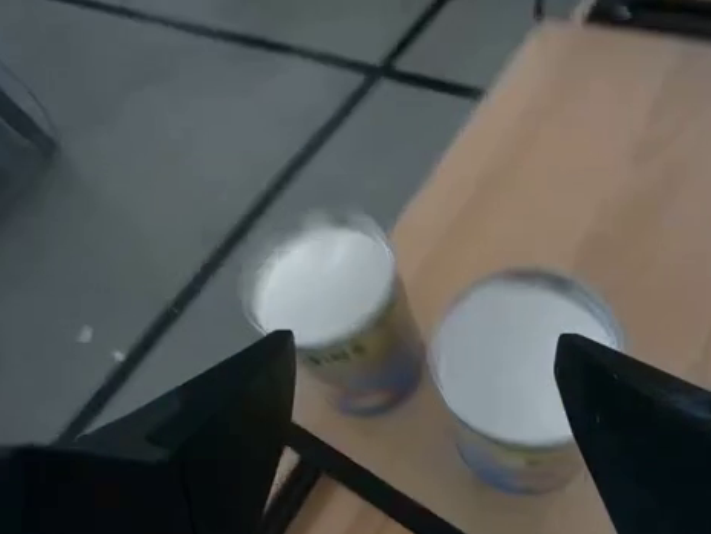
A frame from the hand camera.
[request] So which is further, the spot at pixel <543, 343> or the spot at pixel <98, 57>?
[reply] the spot at pixel <98, 57>
[request] So which is further, the spot at pixel <176, 150> or the spot at pixel <38, 306>?
[reply] the spot at pixel <176, 150>
[request] So which is further, the spot at pixel <9, 328> or the spot at pixel <636, 470>?
[reply] the spot at pixel <9, 328>
